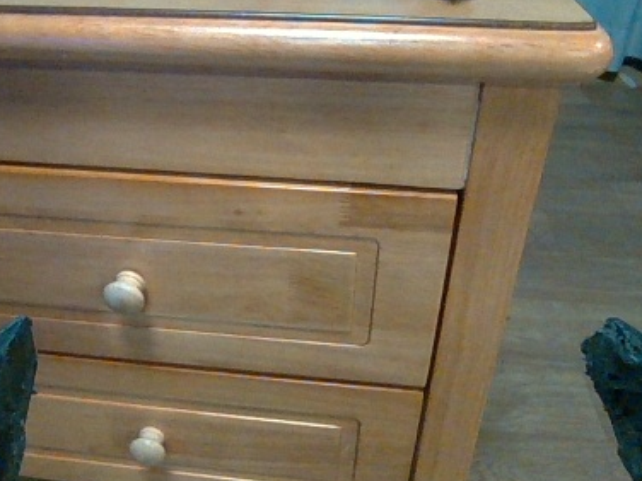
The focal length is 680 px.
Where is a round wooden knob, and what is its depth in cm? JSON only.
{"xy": [127, 294], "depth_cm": 39.3}
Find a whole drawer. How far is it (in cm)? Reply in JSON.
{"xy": [190, 123], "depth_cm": 35.1}
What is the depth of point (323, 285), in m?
0.393
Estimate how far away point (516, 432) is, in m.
0.685
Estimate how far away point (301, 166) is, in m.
0.355
